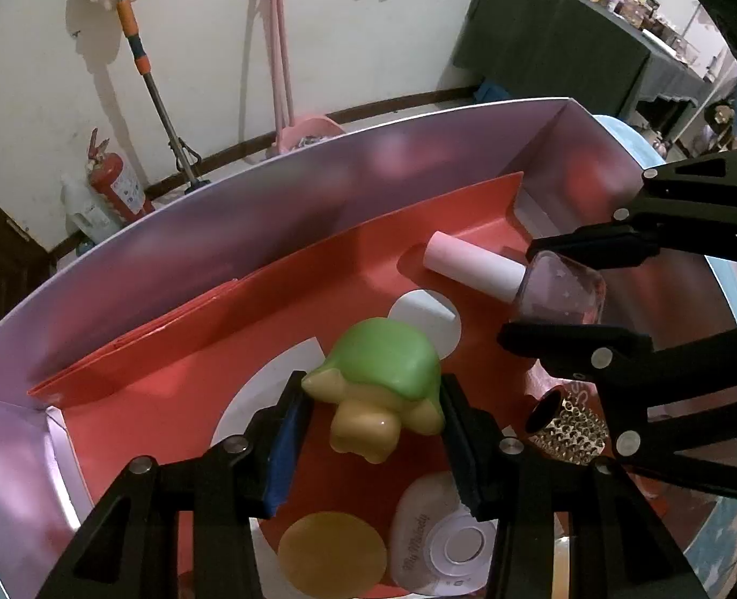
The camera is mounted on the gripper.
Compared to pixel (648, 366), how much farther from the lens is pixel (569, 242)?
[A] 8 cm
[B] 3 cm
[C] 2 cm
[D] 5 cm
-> D
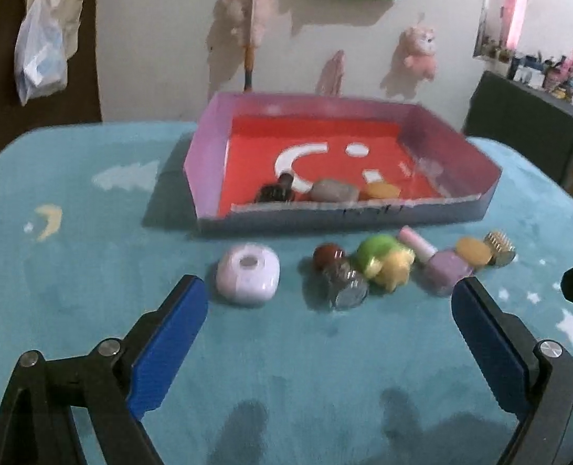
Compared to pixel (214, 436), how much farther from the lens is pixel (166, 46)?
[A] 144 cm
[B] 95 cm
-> B
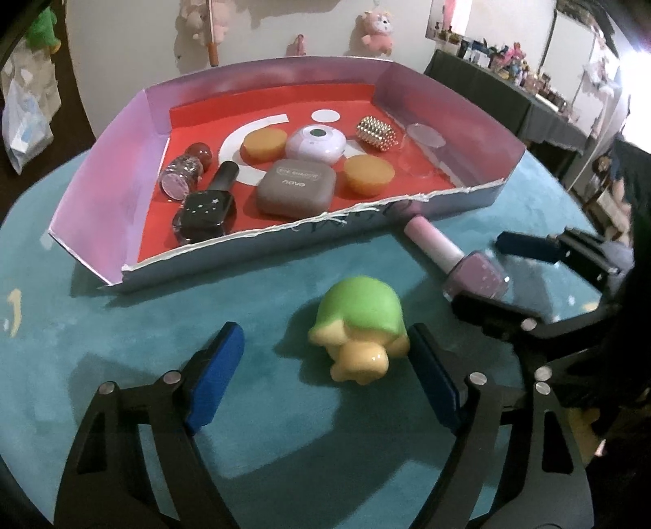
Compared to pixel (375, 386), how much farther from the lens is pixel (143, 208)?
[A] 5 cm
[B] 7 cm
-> A
